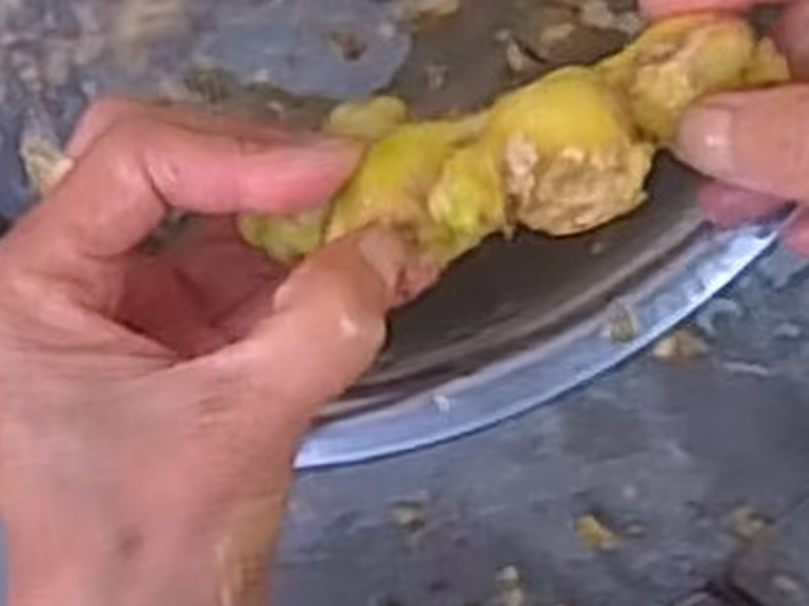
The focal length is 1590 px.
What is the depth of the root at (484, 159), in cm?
29.6
